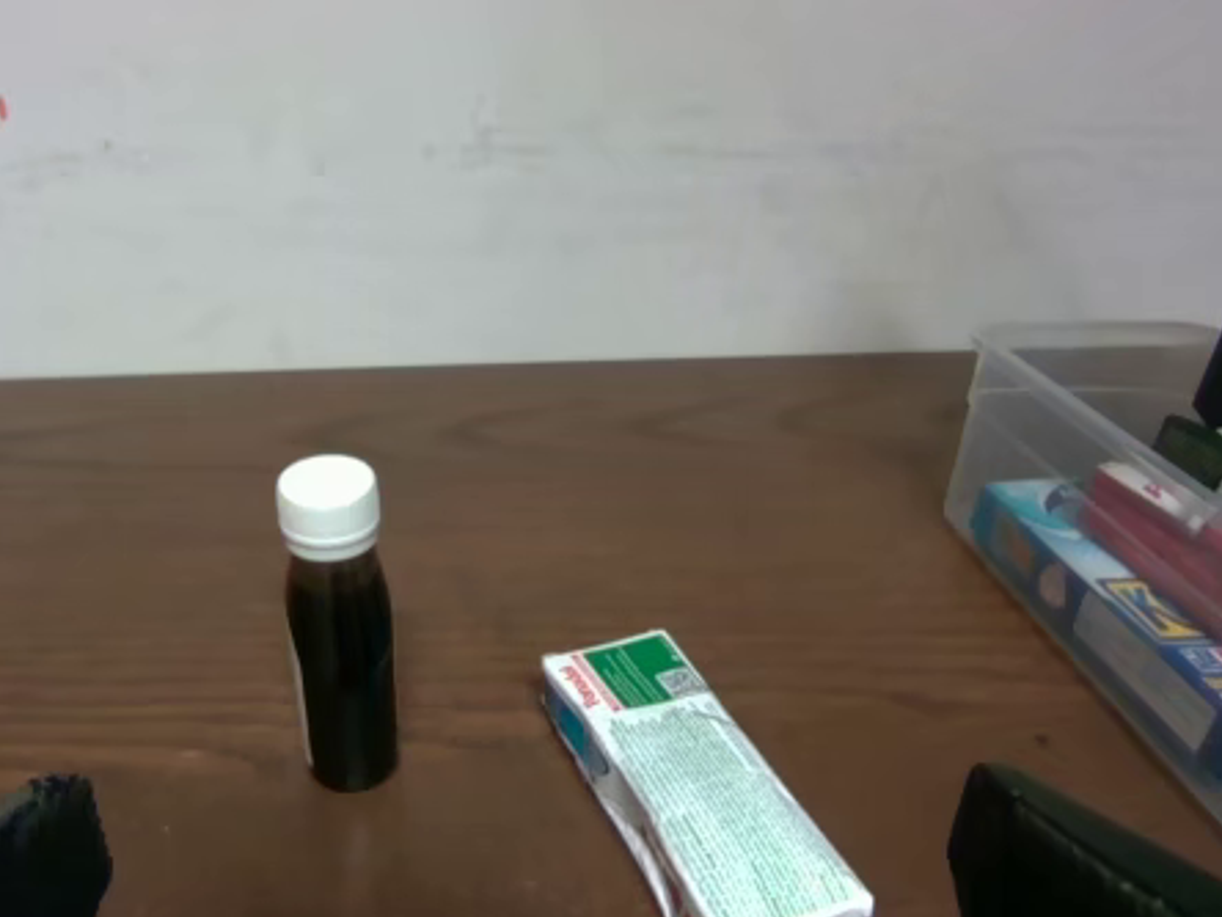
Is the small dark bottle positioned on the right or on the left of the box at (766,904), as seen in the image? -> left
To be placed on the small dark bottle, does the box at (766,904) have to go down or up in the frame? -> up
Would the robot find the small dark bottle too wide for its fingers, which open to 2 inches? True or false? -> false
